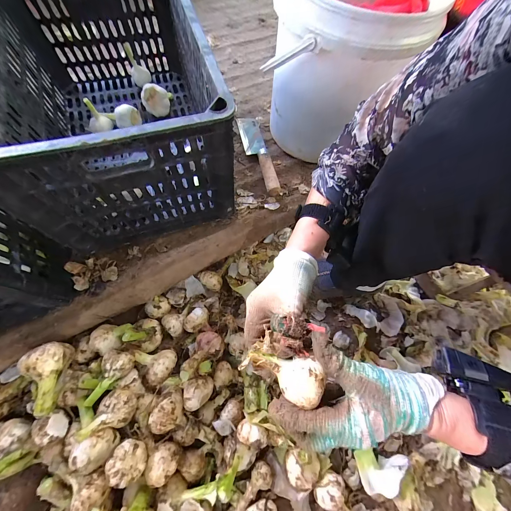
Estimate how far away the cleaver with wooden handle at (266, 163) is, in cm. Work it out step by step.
Edges: (244, 118), (273, 196)
True span: about 19.7 cm
Span in the image = sqrt((273 - 244)^2 + (196 - 118)^2) = 83 px
Focal length: about 230 px
Depth = focal length * true span / span in the image = 230 * 19.7 / 83 = 54.6 cm
